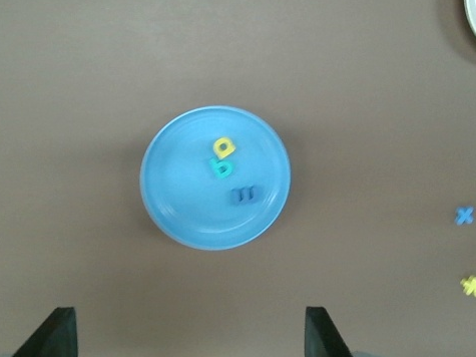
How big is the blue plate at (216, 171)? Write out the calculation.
True span ≈ 19.8 cm
Edges: (140, 177), (290, 177)
Span in pixels = 290 − 140 = 150 px
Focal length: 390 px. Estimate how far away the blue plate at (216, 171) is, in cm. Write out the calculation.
Distance = focal length × true span / span in pixels = 390 × 19.8 / 150 = 51.5 cm
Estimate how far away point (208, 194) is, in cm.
53.3
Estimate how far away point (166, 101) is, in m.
0.51
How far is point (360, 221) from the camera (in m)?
0.57
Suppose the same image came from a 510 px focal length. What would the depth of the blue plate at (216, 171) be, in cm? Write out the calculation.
Distance = focal length × true span / span in pixels = 510 × 19.8 / 150 = 67.3 cm
